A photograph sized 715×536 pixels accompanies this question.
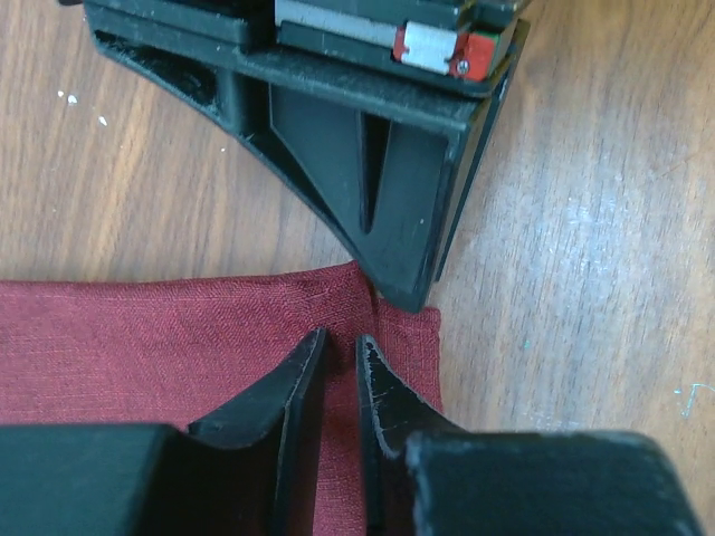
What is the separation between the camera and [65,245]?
0.653 ft

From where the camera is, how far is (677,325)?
153mm

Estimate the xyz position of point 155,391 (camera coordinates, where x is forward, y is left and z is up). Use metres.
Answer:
(0.183, 0.088, -0.051)

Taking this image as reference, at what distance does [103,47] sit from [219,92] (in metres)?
0.032

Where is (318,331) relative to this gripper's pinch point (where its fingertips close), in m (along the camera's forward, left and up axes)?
(-0.001, 0.007, 0.004)

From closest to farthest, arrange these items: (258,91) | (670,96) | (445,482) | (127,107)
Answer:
(445,482), (258,91), (670,96), (127,107)

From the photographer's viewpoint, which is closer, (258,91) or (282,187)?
(258,91)

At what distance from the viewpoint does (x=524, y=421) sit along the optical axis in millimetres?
163

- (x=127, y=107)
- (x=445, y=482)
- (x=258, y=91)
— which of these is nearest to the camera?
(x=445, y=482)

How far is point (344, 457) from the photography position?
17.0cm

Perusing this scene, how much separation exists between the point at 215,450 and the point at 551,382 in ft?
0.487

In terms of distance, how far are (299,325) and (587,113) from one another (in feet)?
0.435

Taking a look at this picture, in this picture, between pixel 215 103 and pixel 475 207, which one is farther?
pixel 475 207

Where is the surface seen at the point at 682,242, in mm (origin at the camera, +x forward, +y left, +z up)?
(152, -112, 10)

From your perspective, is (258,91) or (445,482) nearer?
(445,482)

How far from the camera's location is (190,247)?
18.7cm

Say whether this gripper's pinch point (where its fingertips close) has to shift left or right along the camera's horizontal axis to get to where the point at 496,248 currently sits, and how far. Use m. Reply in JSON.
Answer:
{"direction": "right", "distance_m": 0.058}

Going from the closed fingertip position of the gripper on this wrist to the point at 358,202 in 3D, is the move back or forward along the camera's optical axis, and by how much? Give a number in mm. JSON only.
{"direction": "back", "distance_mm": 22}

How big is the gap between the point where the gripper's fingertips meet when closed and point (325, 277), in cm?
3.0

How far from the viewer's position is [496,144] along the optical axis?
6.43 inches

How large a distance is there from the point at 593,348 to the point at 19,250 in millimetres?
254

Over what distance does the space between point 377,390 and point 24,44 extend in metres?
0.235

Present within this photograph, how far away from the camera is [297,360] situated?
0.114 metres

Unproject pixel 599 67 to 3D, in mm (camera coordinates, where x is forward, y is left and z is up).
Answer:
(156, -85, 74)

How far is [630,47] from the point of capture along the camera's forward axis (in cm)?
15.4

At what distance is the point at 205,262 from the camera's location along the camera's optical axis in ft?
0.610
